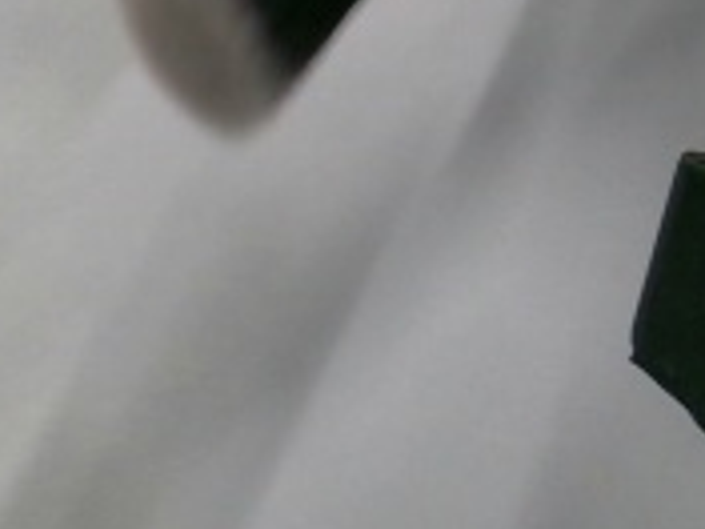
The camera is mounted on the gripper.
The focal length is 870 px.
Q1. Is the point at (666, 6) more in the foreground than the point at (62, 58)?
A1. No

Q2. Is the point at (426, 242) more in the foreground than the point at (590, 18)?
A2. Yes

Q3. How far apart, point to point, are the point at (426, 242) and the point at (506, 494), in centimeters? Write numbers in words.
A3. Five centimetres

Q4. Along the viewing direction, how far away is the point at (126, 222), in centimeters? Write numbers in words.
A4. Seventeen centimetres

Q5. Is the point at (546, 222) more distant from the camera than 40 centimetres?
A5. No

Q6. Can you tell how far the point at (506, 494) is from the camera, in centimeters? Write numbers in words.
A6. Eighteen centimetres

Q7. What's the distance between the point at (590, 18) and the point at (666, 6), in centimeters? Write numbers in words.
A7. Two centimetres

